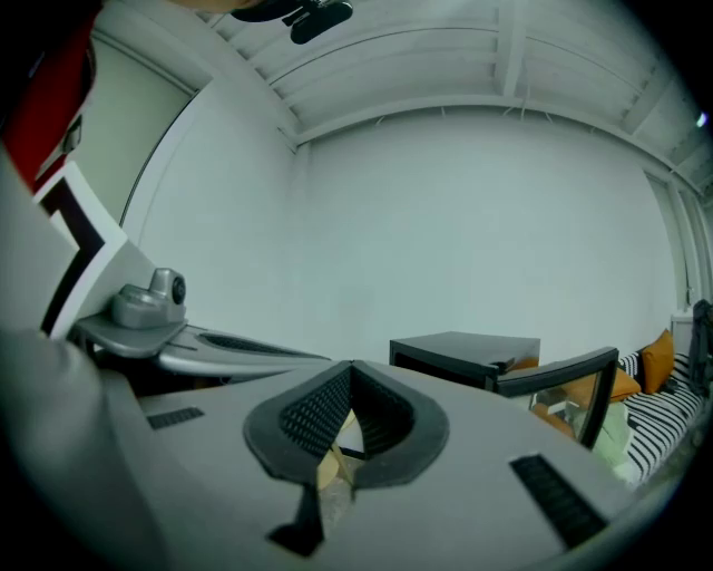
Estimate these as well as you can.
* **range to the fridge at (464, 357) (mm):** 341
* **camera distance difference the spot at (425, 283) vs the spot at (488, 396) (mm):** 896
* **farther target (the spot at (352, 134), the spot at (378, 280)):** spot at (352, 134)
* **distance from the spot at (384, 259) to the fridge at (464, 357) (mm):** 781
* **line length the spot at (488, 396) to the spot at (378, 280) (mm):** 998
* **sensor-to-spot at (257, 321) distance (mm):** 998
* **sensor-to-spot at (264, 250) distance (mm):** 1099
